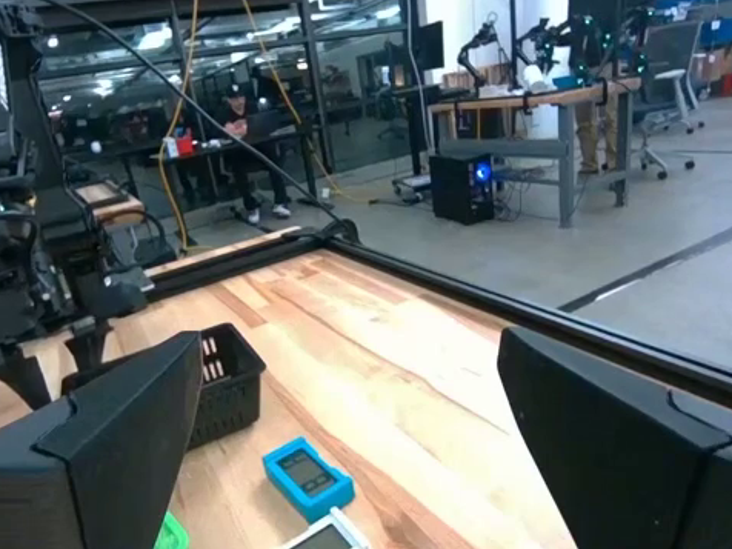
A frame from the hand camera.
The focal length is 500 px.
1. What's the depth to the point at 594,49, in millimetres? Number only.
3208
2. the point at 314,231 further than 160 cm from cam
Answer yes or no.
no
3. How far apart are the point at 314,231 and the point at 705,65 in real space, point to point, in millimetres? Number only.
5718
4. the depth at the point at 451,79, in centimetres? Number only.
370.5
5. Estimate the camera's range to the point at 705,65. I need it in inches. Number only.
201.3
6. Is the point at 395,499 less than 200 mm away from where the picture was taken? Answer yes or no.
no
